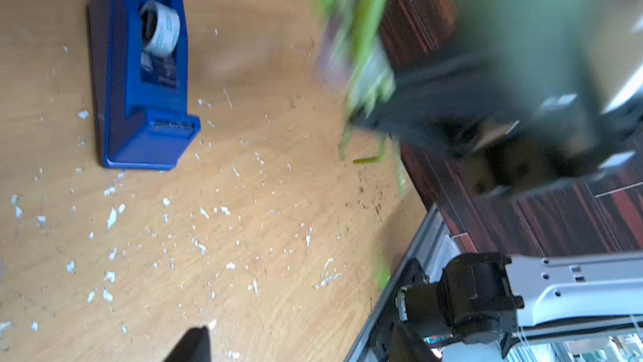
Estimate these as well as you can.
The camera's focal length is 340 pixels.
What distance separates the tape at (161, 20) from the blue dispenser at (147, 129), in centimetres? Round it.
8 centimetres
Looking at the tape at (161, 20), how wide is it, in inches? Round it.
1 inch
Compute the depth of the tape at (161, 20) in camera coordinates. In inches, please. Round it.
10 inches
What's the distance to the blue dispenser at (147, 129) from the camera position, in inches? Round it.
10 inches
